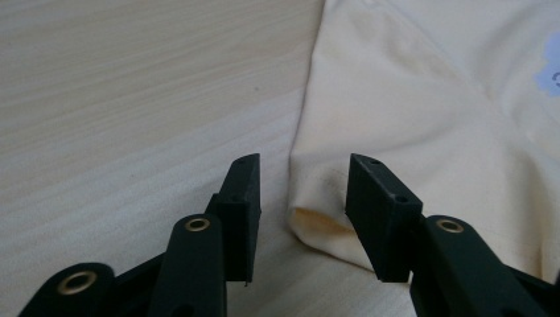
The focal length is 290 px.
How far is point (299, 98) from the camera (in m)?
0.154
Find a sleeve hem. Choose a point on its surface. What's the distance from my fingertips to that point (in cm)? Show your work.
Where the fingertips would meet: pixel (304, 177), depth ≈ 11.4 cm
Sleeve hem: pixel (317, 219), depth ≈ 12.0 cm
Ahead = object depth − fingertip depth = 12.0 − 11.4 = 0.6 cm
Right of the fingertips ≈ 0.6 cm
Down from the fingertips ≈ 1.8 cm
Straight-line distance = √(ahead² + right² + down²) = √(0.6² + 0.6² + 1.8²) = 2.0 cm
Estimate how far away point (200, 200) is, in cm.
12.0
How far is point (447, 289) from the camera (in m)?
0.054
